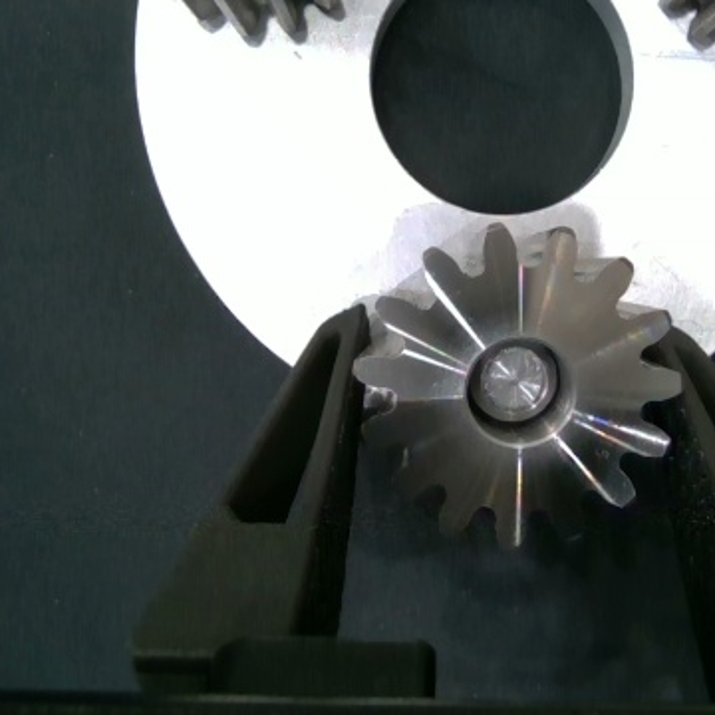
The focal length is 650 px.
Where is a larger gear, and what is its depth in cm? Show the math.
Position in the image: (515, 374)
Endpoints: (368, 438), (668, 328)
Span in the image = √((668 − 368)² + (438 − 328)²) = 320 px
Actual span ≈ 5.1 cm
Depth = focal length × actual span / span in the image = 650 × 5.1 / 320 = 10.4 cm
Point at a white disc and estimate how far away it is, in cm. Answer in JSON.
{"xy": [308, 221], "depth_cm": 12.0}
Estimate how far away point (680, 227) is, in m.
0.126
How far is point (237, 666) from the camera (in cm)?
6.2
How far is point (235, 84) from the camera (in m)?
0.118
